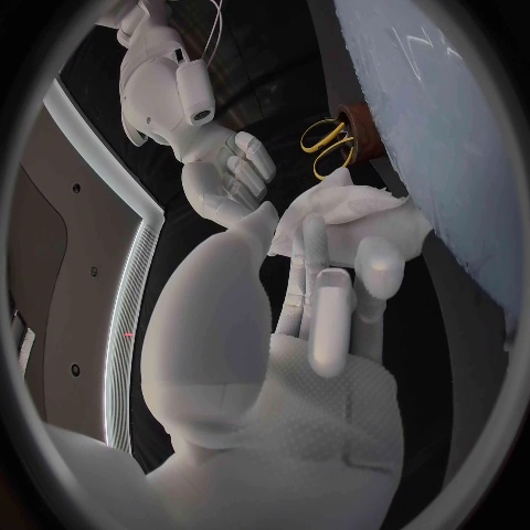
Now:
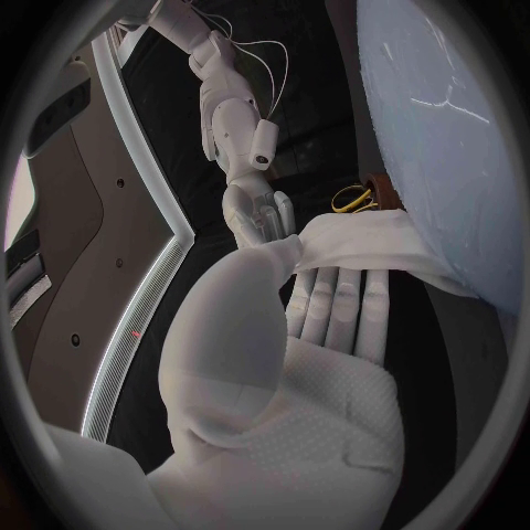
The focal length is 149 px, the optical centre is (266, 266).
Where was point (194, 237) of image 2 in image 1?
[164, 214]
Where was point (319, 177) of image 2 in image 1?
[286, 119]
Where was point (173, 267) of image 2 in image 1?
[149, 252]
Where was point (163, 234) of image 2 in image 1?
[131, 222]
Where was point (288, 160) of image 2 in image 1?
[252, 107]
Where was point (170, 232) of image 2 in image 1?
[137, 217]
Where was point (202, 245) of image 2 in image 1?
[173, 220]
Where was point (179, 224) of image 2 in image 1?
[145, 206]
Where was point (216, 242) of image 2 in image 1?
[187, 212]
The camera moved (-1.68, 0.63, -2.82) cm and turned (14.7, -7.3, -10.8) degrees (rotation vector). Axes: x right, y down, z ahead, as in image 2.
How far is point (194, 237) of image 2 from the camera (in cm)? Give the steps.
In image 1: (164, 214)
Lens distortion: too large to triangulate
Depth ≈ 158.7 cm
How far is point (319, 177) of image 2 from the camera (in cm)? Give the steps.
In image 1: (286, 119)
Lens distortion: too large to triangulate
Depth ≈ 99.4 cm
